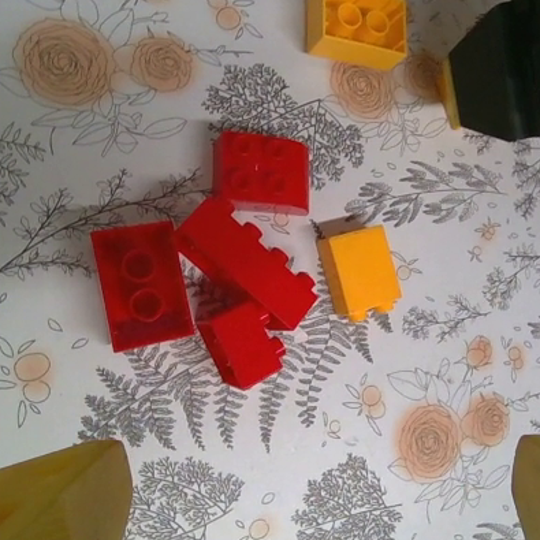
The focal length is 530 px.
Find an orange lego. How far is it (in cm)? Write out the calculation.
Pixel: (357, 259)
Edge pixels: (349, 233), (370, 309)
Size in pixels = sqrt((370 - 349)^2 + (309 - 233)^2) = 79 px
Real size: about 3.8 cm
Depth = focal length * real size / size in pixels = 530 * 3.8 / 79 = 25.5 cm
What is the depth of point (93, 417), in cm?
21.9
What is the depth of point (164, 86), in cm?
24.5
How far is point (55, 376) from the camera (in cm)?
21.5
